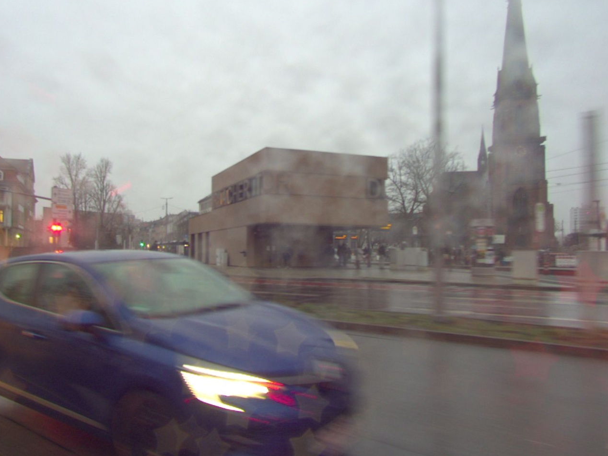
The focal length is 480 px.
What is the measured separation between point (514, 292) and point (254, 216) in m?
16.7

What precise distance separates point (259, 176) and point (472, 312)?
69.4 feet

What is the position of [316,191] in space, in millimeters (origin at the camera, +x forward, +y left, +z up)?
(31325, -707, 2278)

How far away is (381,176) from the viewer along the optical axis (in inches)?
1322

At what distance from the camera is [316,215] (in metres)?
31.4

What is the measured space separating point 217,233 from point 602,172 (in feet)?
113

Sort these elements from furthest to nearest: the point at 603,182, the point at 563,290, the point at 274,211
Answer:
the point at 274,211
the point at 563,290
the point at 603,182

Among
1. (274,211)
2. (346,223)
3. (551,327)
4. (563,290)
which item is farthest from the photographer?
(346,223)

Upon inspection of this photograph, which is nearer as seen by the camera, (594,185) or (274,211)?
(594,185)

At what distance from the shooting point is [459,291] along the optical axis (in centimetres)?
1677

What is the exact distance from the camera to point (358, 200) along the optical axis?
3280cm

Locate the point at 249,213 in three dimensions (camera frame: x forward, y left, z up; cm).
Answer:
(3254, 379, 97)

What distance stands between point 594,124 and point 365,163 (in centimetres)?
2556

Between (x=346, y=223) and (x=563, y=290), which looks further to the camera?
(x=346, y=223)

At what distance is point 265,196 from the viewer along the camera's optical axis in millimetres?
29846

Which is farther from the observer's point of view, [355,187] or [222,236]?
[222,236]

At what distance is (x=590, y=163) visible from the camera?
781 cm

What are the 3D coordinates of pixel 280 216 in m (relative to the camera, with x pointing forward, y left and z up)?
(30.21, 1.54, 0.75)

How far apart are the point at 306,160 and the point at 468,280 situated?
12.9 metres

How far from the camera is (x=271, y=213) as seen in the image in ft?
98.1

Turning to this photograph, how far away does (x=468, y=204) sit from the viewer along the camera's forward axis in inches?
3202

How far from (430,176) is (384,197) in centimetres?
5051

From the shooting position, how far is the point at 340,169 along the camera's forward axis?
106 feet
